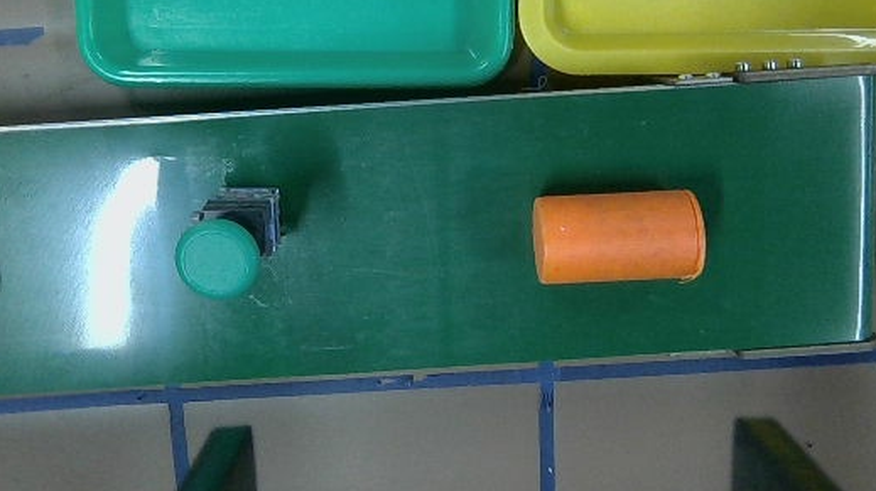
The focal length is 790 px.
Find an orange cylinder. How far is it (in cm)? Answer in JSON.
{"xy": [598, 237], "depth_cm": 40.0}
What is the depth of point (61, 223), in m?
0.426
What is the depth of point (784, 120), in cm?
42.0
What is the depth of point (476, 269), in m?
0.431
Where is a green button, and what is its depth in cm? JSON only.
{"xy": [218, 258], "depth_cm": 35.6}
